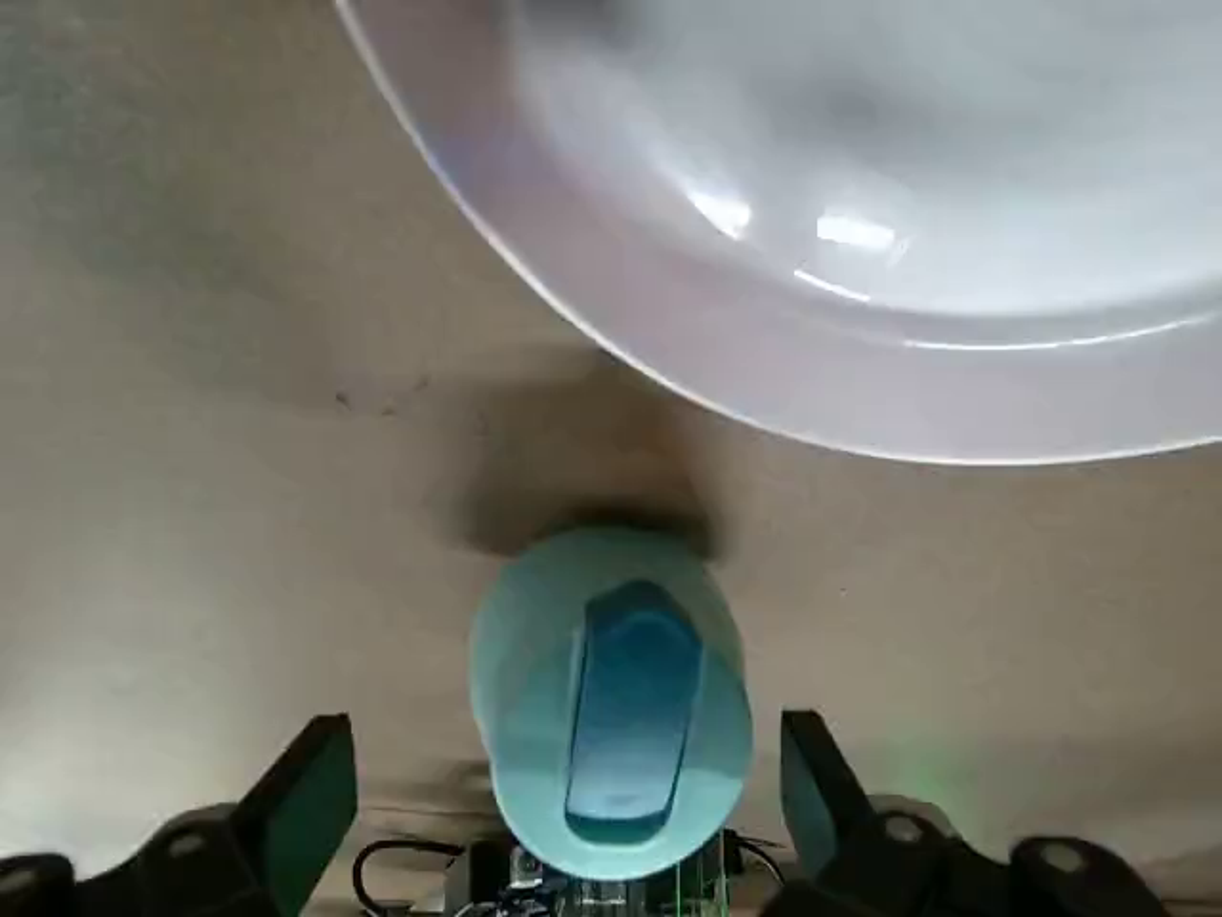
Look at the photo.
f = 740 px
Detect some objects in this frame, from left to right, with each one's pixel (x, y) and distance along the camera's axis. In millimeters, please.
1. light blue bottle: [610, 703], 134 mm
2. white plate: [980, 232], 109 mm

